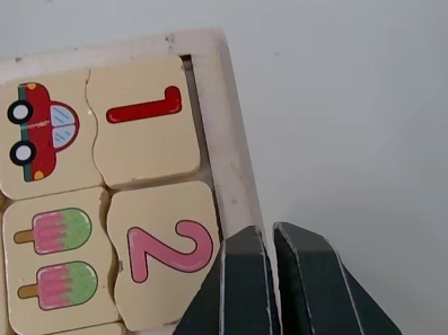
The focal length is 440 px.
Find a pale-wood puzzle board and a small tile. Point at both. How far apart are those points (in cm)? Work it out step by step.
Pale-wood puzzle board: at (64, 188), depth ≈ 11.5 cm
Small tile: at (138, 98), depth ≈ 11.9 cm
Gap across the image ≈ 3.1 cm
Depth gap = 11.9 − 11.5 = 0.4 cm
Straight-line distance = √(gap across the image² + depth gap²) = √(3.1² + 0.4²) = 3.1 cm
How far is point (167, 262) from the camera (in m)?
0.109
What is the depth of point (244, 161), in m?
0.117
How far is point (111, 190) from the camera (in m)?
0.116
